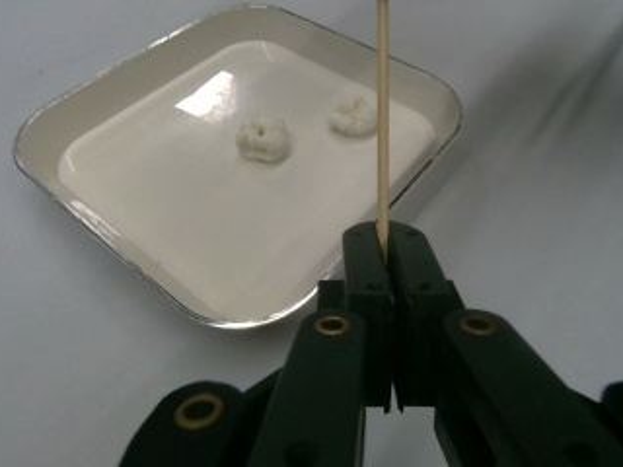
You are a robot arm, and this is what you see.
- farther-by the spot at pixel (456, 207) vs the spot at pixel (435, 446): 2.0 inches
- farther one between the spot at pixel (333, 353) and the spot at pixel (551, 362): the spot at pixel (551, 362)
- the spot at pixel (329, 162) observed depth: 7.4 inches
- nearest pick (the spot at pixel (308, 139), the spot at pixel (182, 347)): the spot at pixel (182, 347)
